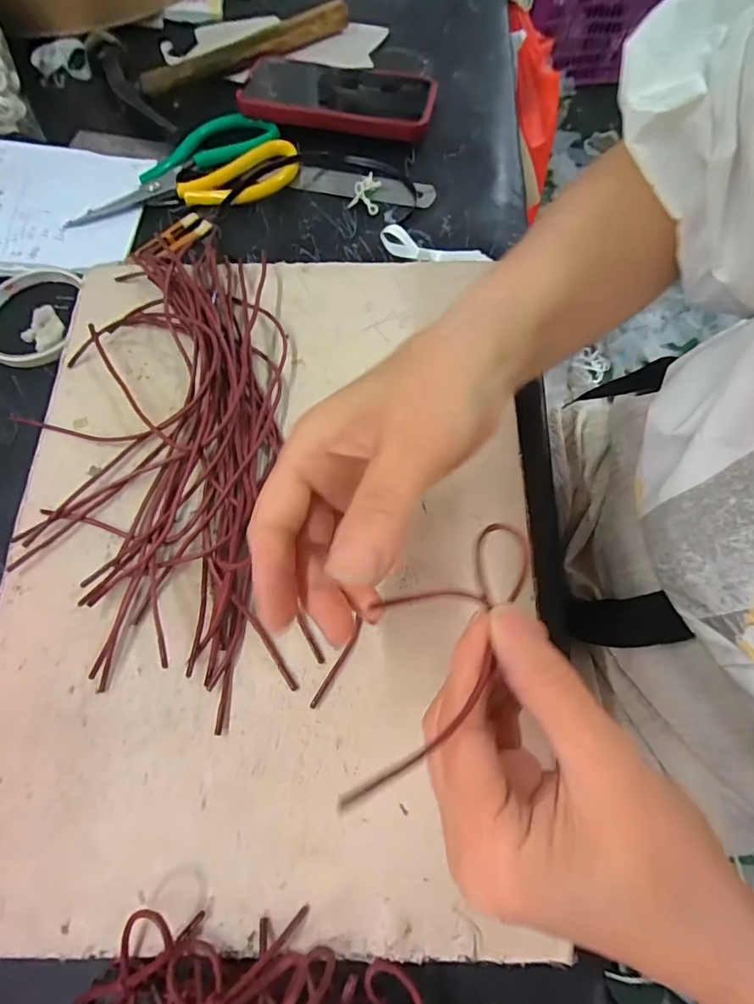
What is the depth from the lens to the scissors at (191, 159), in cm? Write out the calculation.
Edge pixels: (63, 226), (262, 120)
Real size parallel to the image plane ≈ 18.7 cm
Size in pixels = √((262 - 63)² + (226 - 120)²) = 225 px
Focal length ≈ 490 px
Depth = focal length × real size / size in pixels = 490 × 18.7 / 225 = 40.7 cm
